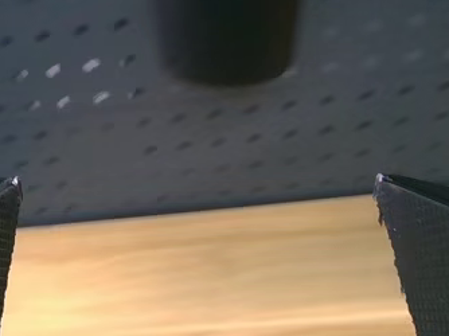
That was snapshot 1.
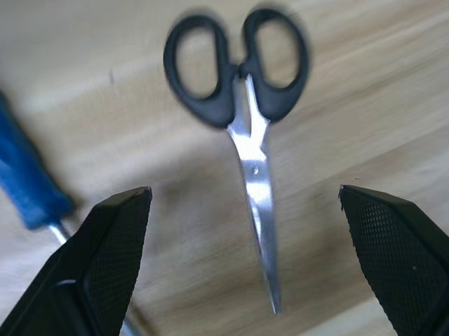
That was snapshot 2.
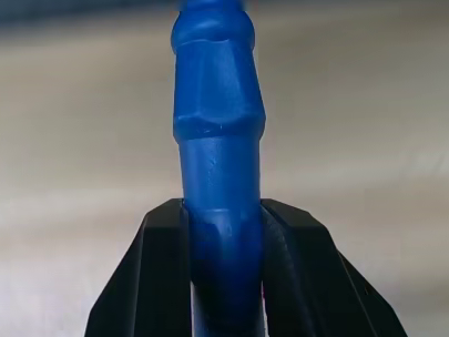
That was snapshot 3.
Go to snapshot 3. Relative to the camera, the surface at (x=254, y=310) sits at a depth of 9 centimetres.
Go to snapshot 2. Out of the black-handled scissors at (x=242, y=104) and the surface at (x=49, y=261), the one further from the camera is the black-handled scissors at (x=242, y=104).
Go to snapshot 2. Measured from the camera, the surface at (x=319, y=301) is 12 centimetres away.
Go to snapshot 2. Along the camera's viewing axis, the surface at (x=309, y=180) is 12 centimetres out.
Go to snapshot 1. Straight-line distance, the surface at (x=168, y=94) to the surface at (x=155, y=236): 11 centimetres.
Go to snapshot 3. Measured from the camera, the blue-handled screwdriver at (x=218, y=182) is 9 centimetres away.
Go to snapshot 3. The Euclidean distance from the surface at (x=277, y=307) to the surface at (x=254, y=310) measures 1 centimetre.
